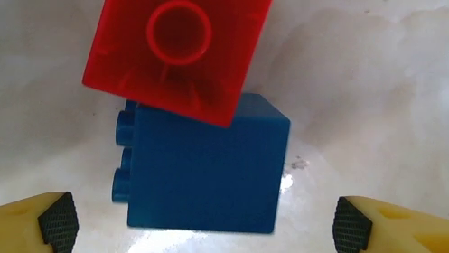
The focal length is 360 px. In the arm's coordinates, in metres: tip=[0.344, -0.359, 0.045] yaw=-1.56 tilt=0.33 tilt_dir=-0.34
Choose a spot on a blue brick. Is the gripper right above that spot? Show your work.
Blue brick: at (203, 165)
Going straight down, the gripper lands at: (205, 212)
Error right in the picture ≈ -0.001 m
Error up in the picture ≈ 0.015 m
Picture right, in the arm's axes = (cos(yaw), sin(yaw)) = (cos(-1.56), sin(-1.56)) = (0.011, -1.000)
Picture up, in the arm's axes = (-sin(yaw), cos(yaw)) = (1.000, 0.011)
Move = error right * picture right + error up * picture up = -0.001 * (0.011, -1.000) + 0.015 * (1.000, 0.011) = (0.015, 0.001) m
Goal = tip + move = (0.344, -0.359) + (0.015, 0.001) = (0.359, -0.358) m
Distance to move = sqrt(0.015^2 + 0.001^2) = 0.015 m
Lined up (within 0.02 m)? 0.015 < 0.02, so yes
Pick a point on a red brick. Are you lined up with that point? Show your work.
Red brick: at (181, 48)
Going straight down, the gripper lands at: (205, 212)
Error right in the picture ≈ -0.007 m
Error up in the picture ≈ 0.044 m
Picture right, in the arm's axes = (cos(yaw), sin(yaw)) = (cos(-1.56), sin(-1.56)) = (0.011, -1.000)
Picture up, in the arm's axes = (-sin(yaw), cos(yaw)) = (1.000, 0.011)
Move = error right * picture right + error up * picture up = -0.007 * (0.011, -1.000) + 0.044 * (1.000, 0.011) = (0.044, 0.007) m
Goal = tip + move = (0.344, -0.359) + (0.044, 0.007) = (0.388, -0.352) m
Distance to move = sqrt(0.044^2 + 0.007^2) = 0.045 m
Lined up (within 0.02 m)? 0.045 >= 0.02, so no
